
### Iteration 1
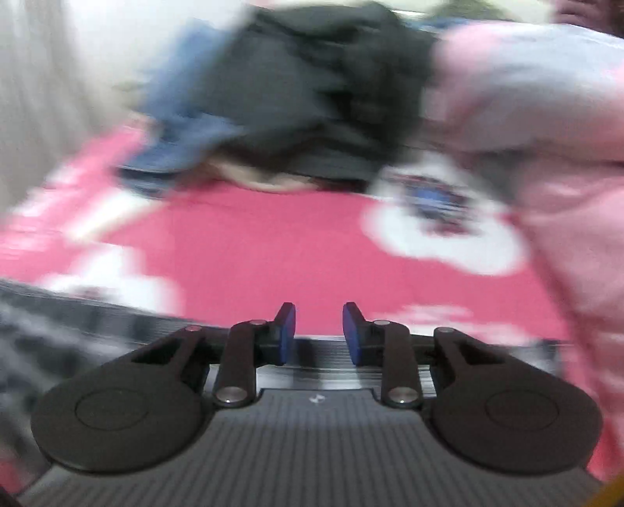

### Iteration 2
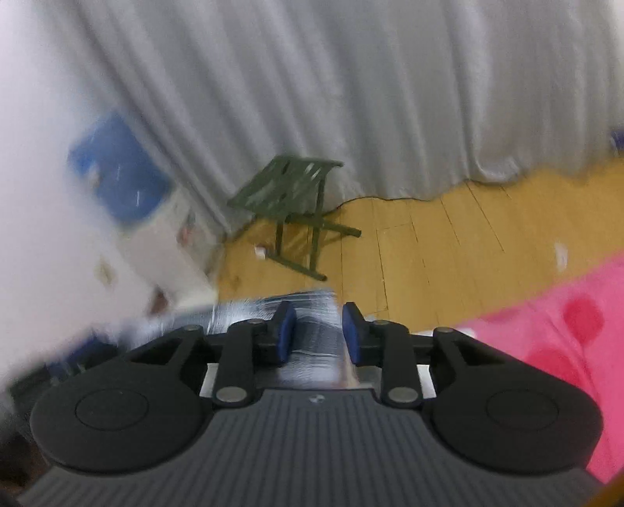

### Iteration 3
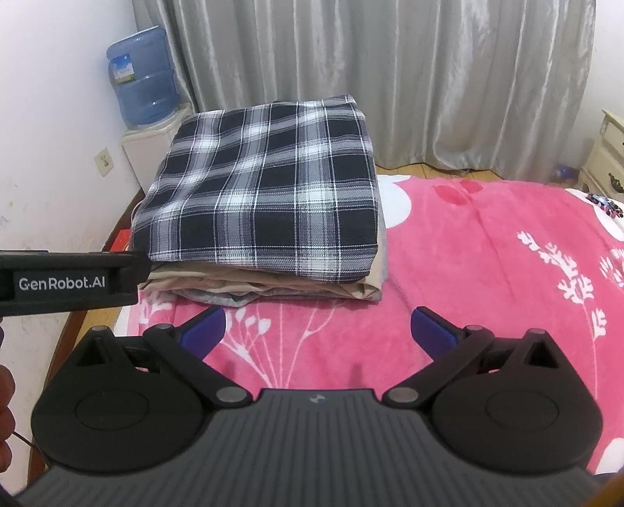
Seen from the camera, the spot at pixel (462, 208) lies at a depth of 12.5 inches.
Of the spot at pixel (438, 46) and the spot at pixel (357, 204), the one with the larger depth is the spot at pixel (438, 46).
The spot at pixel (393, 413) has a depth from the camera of 2.0 inches.
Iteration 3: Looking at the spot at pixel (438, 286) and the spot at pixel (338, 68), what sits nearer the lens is the spot at pixel (438, 286).
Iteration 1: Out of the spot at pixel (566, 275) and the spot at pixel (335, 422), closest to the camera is the spot at pixel (335, 422).
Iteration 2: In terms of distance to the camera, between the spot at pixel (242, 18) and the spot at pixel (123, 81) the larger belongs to the spot at pixel (123, 81).
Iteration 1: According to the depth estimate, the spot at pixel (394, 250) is 9.3 inches from the camera.
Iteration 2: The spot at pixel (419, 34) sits 26.8 inches from the camera.
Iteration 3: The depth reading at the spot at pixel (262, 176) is 9.7 inches.
